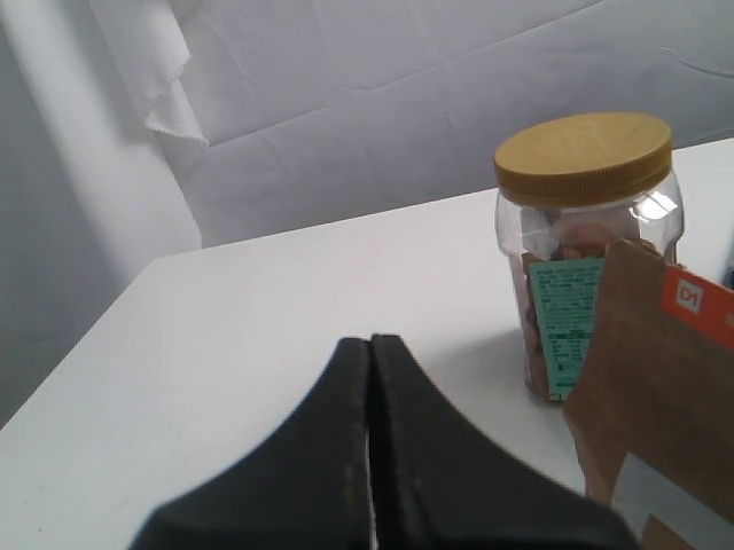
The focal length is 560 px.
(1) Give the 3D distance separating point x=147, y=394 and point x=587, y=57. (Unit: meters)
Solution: 0.637 meters
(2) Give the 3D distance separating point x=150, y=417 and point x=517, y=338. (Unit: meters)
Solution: 0.300 meters
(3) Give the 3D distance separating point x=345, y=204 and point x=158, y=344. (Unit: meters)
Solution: 0.373 meters
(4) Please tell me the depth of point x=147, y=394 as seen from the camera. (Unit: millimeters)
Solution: 491 millimeters
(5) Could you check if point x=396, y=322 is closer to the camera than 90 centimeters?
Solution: Yes
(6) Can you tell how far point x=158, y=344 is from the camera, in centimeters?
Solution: 55.8 centimeters
